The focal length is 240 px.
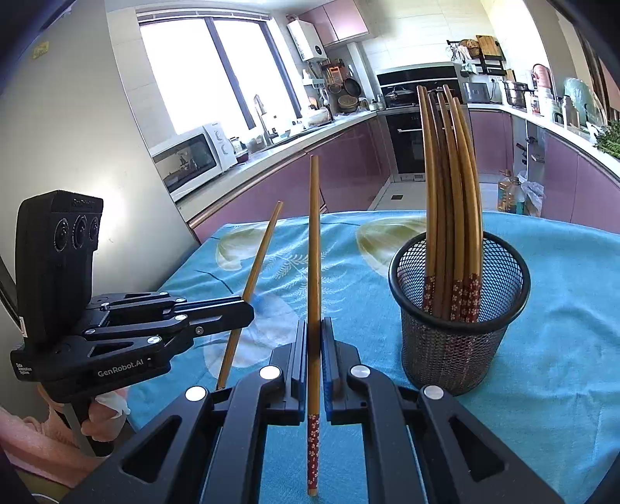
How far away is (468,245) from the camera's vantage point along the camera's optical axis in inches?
5.07

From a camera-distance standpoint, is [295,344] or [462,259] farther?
[462,259]

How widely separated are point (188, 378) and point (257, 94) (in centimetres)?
154.3

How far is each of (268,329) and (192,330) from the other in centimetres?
14.4

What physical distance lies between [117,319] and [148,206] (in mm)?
447

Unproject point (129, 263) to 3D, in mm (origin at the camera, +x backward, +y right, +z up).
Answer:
(-420, -410, 11)

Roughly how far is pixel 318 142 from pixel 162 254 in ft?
3.333

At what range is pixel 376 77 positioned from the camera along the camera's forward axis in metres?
1.912

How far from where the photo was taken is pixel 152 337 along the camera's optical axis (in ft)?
0.312

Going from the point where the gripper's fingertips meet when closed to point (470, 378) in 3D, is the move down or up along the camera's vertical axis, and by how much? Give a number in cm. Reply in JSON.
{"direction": "down", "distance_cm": 4.1}

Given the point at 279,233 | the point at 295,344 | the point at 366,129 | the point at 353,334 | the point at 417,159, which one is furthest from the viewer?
the point at 417,159

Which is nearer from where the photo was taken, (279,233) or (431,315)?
(431,315)

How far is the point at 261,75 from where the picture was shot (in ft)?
5.158

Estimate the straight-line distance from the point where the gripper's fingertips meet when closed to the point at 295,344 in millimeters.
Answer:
34

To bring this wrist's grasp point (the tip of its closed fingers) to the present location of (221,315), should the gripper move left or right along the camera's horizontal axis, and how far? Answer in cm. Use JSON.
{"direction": "left", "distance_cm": 5.7}

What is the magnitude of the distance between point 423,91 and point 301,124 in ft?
6.863

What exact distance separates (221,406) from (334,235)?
310 mm

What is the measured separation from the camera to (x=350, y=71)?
6.652 ft

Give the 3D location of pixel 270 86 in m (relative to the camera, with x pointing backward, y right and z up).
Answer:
(-1.693, -0.380, 1.669)

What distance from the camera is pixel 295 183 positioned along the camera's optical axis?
3.392 ft

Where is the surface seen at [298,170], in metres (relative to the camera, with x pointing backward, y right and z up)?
(-1.044, -0.063, 0.455)

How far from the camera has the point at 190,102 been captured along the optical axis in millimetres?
1111

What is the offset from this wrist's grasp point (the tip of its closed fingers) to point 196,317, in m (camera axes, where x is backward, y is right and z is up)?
(-0.001, -0.072, 0.006)

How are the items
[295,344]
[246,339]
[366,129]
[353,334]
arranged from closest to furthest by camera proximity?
[295,344], [353,334], [246,339], [366,129]

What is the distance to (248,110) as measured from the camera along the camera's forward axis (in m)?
1.501

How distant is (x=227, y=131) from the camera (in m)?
1.408
